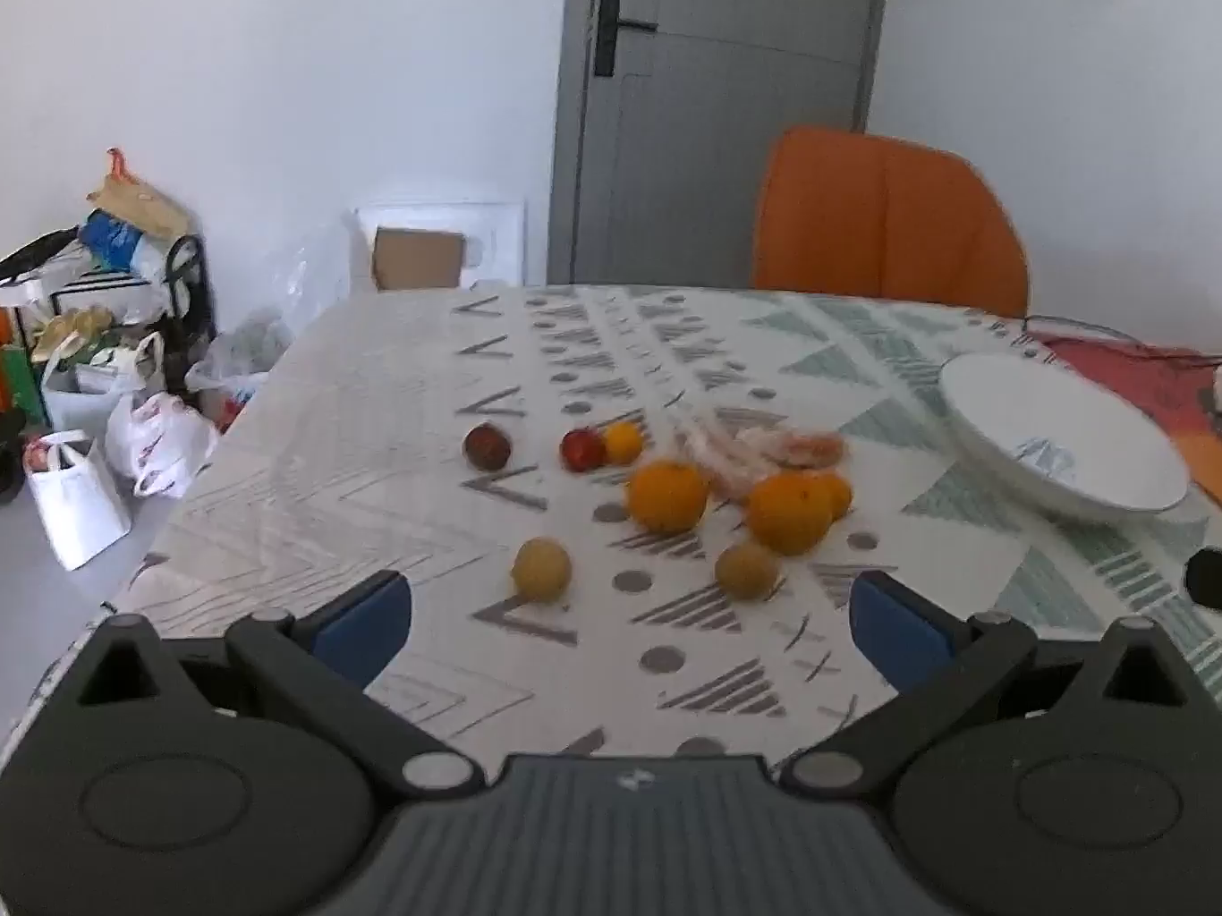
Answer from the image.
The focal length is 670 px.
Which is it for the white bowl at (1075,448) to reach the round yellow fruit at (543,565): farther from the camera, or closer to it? closer
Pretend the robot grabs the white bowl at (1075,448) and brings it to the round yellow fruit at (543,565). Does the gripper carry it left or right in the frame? left
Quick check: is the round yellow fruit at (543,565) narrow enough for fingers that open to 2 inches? Yep.
